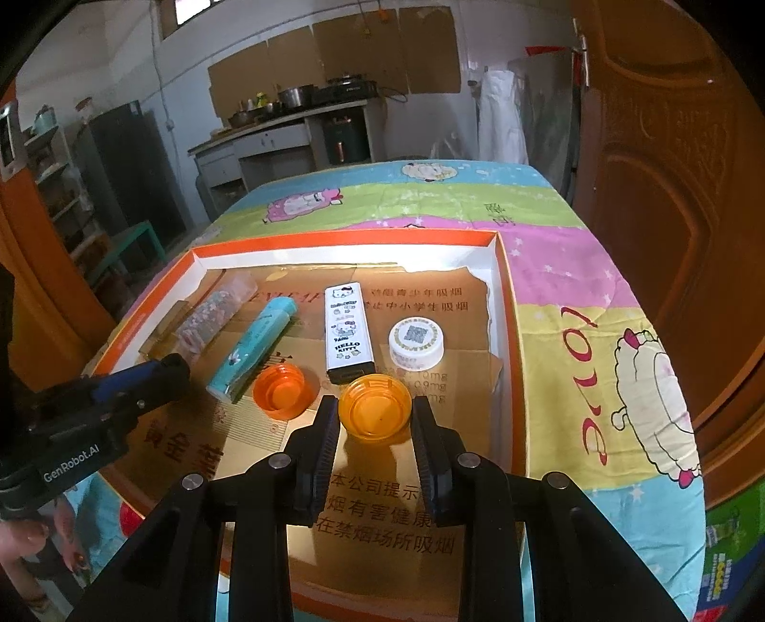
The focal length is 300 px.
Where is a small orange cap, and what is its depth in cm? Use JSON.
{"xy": [282, 392], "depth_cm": 15.5}
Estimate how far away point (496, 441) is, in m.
0.122
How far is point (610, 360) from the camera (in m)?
0.143
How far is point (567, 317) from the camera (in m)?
0.173
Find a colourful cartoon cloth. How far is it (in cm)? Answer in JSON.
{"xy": [606, 413], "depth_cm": 12.1}
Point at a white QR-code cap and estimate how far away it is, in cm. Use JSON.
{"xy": [415, 339], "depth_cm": 15.4}
